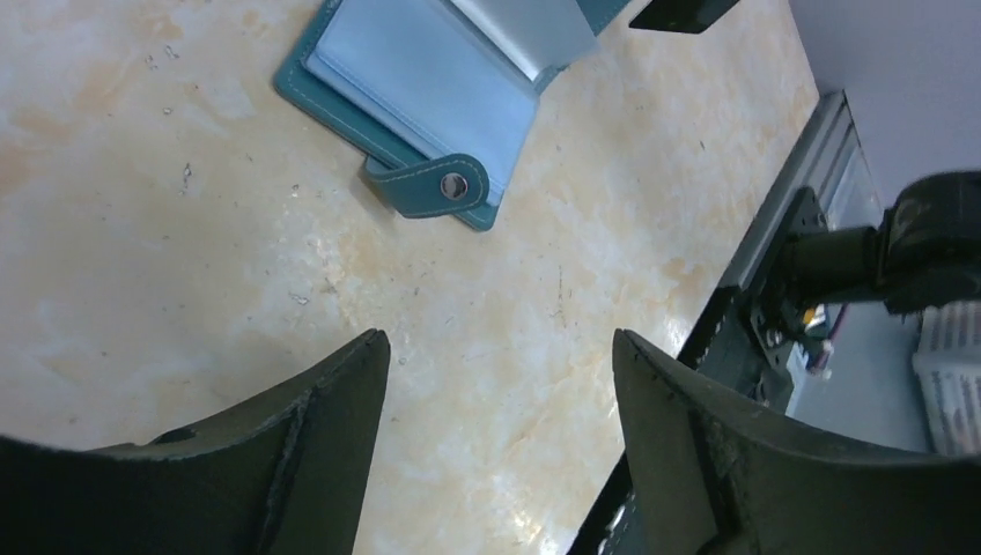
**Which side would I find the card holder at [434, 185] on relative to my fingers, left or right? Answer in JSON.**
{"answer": "left"}

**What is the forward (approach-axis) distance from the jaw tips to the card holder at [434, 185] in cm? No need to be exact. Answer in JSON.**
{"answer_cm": 6}

